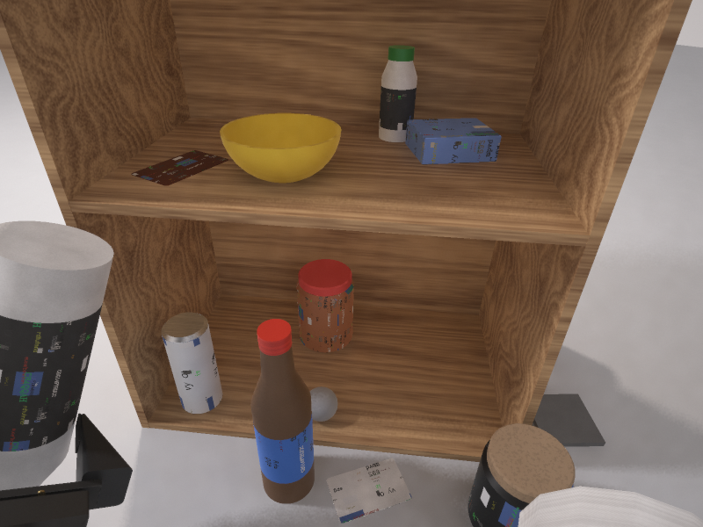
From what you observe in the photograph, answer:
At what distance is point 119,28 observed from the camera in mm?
456

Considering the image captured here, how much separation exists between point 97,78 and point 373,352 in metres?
0.490

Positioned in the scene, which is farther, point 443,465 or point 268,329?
point 443,465

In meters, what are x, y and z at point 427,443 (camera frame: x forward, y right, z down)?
(0.556, 0.094, 0.223)

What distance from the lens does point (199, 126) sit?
23.39 inches

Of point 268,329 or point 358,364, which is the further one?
point 358,364

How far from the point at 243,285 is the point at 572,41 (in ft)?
1.933

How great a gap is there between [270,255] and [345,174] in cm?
31.5

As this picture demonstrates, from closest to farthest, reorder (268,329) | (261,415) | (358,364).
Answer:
(268,329) → (261,415) → (358,364)

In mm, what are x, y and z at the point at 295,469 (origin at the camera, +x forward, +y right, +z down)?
(469, -58, 216)

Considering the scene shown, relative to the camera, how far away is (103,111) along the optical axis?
0.441 m

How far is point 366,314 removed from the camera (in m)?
0.760

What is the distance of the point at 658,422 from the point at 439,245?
1.240 ft

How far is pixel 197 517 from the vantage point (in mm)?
486

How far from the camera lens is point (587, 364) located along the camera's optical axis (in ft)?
2.253

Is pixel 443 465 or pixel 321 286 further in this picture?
pixel 321 286

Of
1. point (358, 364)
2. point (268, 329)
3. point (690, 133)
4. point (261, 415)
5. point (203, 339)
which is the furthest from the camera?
point (690, 133)

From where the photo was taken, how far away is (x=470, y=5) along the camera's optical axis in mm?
522

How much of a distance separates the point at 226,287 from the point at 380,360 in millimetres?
308

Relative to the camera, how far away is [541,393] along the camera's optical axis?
471mm

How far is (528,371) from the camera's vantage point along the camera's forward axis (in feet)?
1.617

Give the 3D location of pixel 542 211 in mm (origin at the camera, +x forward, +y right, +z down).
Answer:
(404, 172, -47)

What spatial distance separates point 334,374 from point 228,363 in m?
0.157
